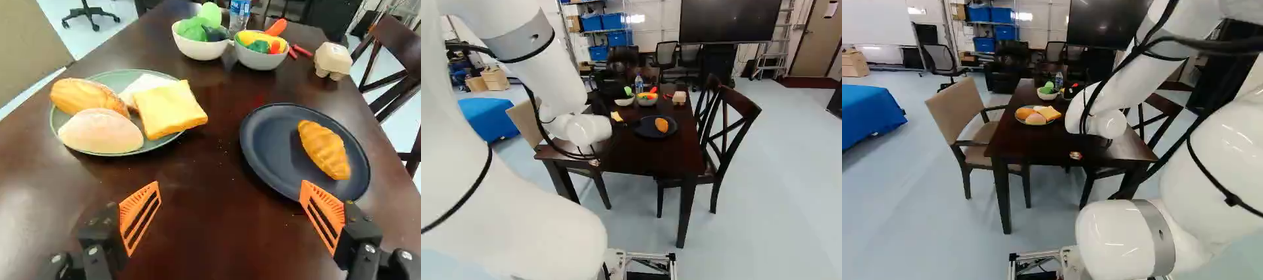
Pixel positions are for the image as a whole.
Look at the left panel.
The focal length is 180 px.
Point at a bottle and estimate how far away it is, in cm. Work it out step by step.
Position in the image: (240, 2)
Opposite edges: (230, 2), (250, 5)
Size in pixels = √((250 − 230)² + (5 − 2)²) = 20 px
True size ≈ 6.3 cm
Distance from the camera = focal length × true size / size in pixels = 180 × 6.3 / 20 = 56.7 cm
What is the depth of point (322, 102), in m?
0.492
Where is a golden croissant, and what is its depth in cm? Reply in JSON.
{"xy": [325, 150], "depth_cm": 32.6}
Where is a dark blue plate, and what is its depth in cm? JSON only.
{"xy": [276, 167], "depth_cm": 32.3}
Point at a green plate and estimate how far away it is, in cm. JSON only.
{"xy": [54, 123], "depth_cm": 30.4}
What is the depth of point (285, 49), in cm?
53.8
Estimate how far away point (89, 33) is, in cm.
217.1
